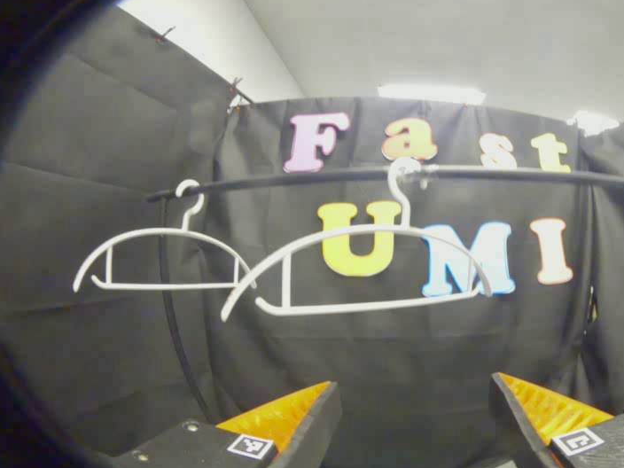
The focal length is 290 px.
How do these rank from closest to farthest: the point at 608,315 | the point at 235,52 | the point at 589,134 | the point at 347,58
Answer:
the point at 608,315, the point at 589,134, the point at 235,52, the point at 347,58

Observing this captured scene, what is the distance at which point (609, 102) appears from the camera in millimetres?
1478

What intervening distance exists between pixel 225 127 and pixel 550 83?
3.16m

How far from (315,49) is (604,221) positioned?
3.31 metres

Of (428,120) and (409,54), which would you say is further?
(409,54)

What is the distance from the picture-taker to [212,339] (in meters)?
1.17

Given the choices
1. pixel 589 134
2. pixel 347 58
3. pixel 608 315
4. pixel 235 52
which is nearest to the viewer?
pixel 608 315

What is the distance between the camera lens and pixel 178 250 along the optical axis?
113.1 cm

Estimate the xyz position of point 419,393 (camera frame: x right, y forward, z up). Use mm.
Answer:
(375, 908, -735)

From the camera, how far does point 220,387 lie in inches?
44.78

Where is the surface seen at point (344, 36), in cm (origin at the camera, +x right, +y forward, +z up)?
(10.7, 234.6, 237.7)

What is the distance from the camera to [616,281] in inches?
25.89

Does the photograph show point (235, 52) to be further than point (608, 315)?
Yes

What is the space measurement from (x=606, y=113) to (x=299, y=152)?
141.81 inches

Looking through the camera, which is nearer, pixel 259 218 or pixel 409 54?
pixel 259 218

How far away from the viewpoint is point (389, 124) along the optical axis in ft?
4.14

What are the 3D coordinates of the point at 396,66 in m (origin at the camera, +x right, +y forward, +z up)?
(0.769, 2.597, 2.180)

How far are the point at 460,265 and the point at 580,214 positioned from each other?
2.333ft

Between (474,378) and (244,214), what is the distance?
1262 mm

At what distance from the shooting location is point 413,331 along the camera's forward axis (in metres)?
0.97

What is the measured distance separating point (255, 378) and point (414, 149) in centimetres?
139.9

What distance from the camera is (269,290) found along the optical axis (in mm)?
1156

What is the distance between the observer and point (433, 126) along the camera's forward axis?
1.21 m
